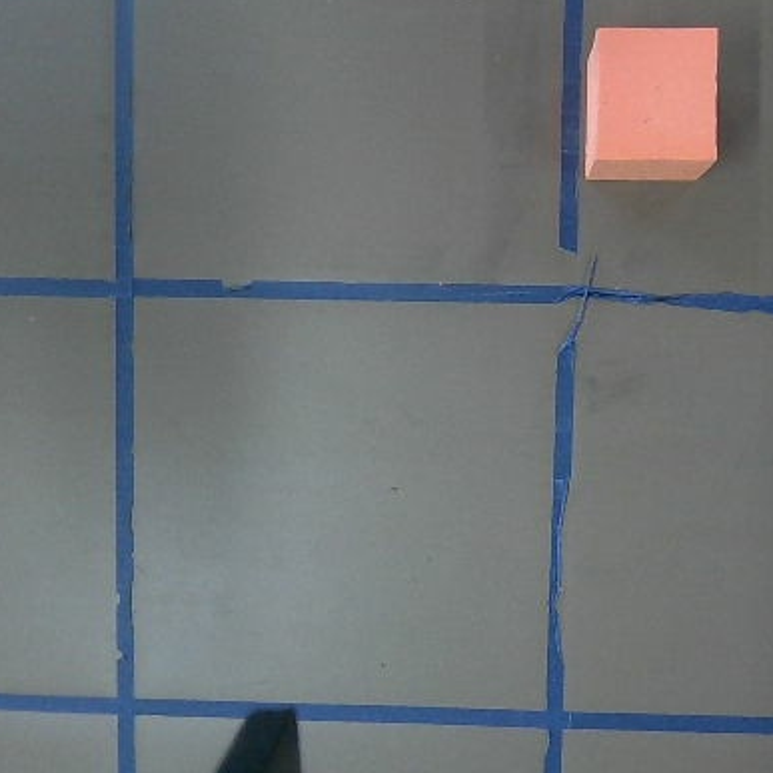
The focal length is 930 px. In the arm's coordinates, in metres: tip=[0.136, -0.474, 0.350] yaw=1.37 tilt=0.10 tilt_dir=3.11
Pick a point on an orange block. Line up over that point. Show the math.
Orange block: at (652, 74)
Spot straight below the gripper: (546, 493)
Gap right in the image: about 0.053 m
Gap up in the image: about 0.202 m
Image right, in the arm's axes = (cos(yaw), sin(yaw)) = (cos(1.37), sin(1.37)) = (0.199, 0.980)
Image up, in the arm's axes = (-sin(yaw), cos(yaw)) = (-0.980, 0.199)
Move = gap right * image right + gap up * image up = 0.053 * (0.199, 0.980) + 0.202 * (-0.980, 0.199) = (-0.187, 0.092) m
New position = tip + move = (0.136, -0.474) + (-0.187, 0.092) = (-0.051, -0.382) m
Length of the move = sqrt((-0.187)^2 + 0.092^2) = 0.208 m
Lined up to begin with (within 0.02 m)? 0.208 >= 0.02, so no
